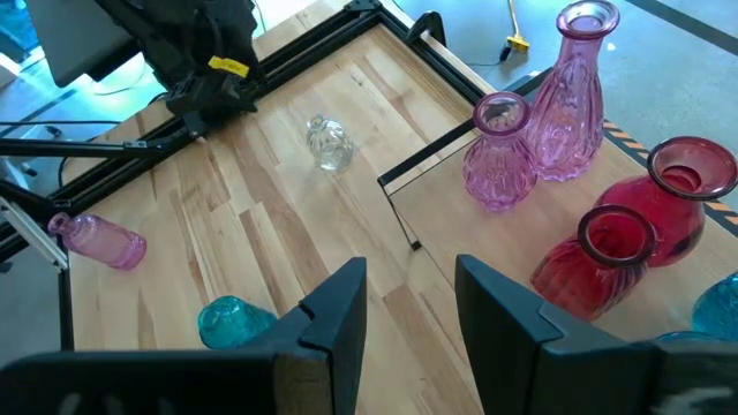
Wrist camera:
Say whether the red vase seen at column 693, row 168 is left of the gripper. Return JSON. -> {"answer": false}
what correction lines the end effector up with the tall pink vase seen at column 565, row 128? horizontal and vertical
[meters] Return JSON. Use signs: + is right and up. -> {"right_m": 0.137, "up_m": 0.010}
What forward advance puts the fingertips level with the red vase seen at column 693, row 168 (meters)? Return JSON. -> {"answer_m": 0.117}
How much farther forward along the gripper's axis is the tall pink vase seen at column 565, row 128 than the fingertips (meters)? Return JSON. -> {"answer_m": 0.200}
